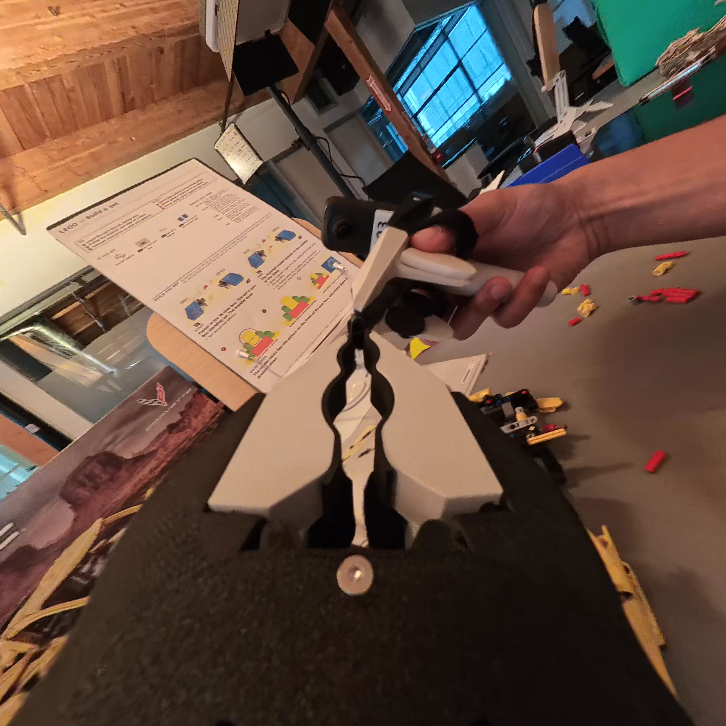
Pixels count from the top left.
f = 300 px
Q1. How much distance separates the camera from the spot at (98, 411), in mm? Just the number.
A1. 3158

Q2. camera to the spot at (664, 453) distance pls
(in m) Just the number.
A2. 0.188

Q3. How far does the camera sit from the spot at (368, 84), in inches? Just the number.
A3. 148.9

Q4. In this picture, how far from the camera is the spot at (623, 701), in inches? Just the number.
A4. 1.5

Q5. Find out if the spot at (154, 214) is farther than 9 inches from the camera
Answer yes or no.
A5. yes

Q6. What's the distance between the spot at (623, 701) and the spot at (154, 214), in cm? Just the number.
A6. 68.3

